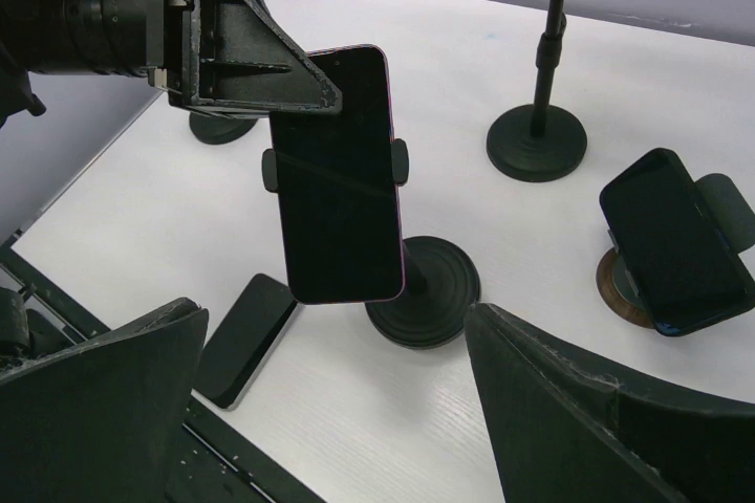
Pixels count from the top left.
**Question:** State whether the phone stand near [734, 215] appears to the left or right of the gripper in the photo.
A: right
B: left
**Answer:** A

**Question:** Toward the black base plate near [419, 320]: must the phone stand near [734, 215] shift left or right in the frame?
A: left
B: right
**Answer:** A

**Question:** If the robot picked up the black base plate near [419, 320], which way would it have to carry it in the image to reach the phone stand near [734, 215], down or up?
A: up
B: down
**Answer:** A

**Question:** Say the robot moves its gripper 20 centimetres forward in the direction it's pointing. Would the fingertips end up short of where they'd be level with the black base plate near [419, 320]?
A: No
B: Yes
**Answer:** A

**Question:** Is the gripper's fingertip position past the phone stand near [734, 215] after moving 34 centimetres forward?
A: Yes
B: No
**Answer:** A

